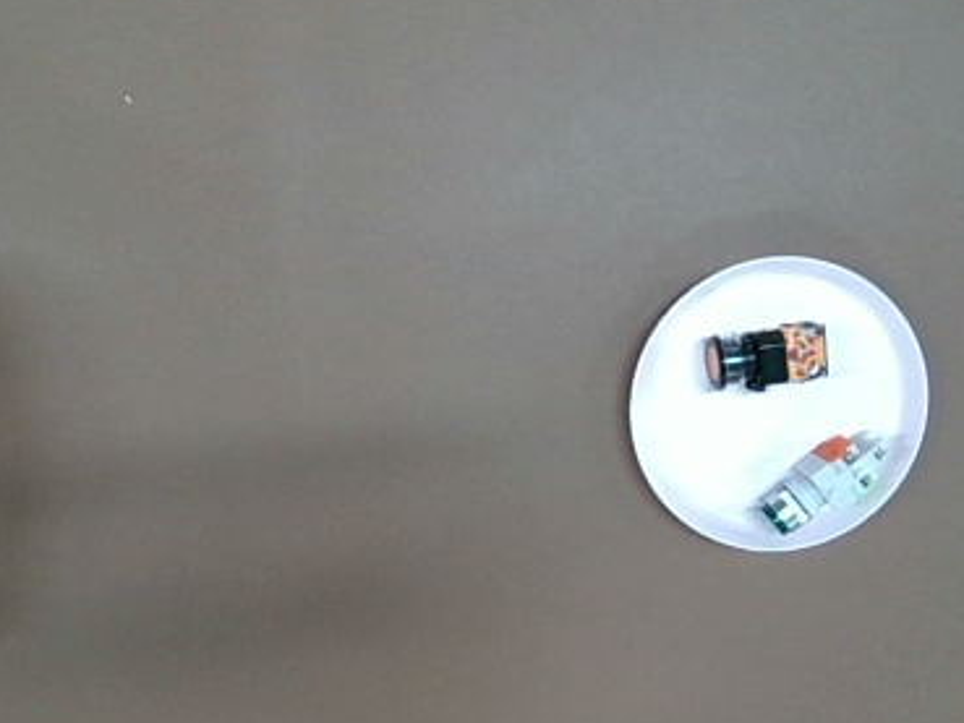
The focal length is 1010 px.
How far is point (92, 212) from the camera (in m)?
0.634
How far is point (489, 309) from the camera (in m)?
0.638
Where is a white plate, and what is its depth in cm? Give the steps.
Location: (714, 450)
Edges: (630, 403), (926, 403)
Apparent size = 926 - 630 = 296 px
Real size ~ 18.3 cm
Depth = focal length * real size / apparent size = 1010 * 18.3 / 296 = 62.4 cm
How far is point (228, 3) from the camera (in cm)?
60.9
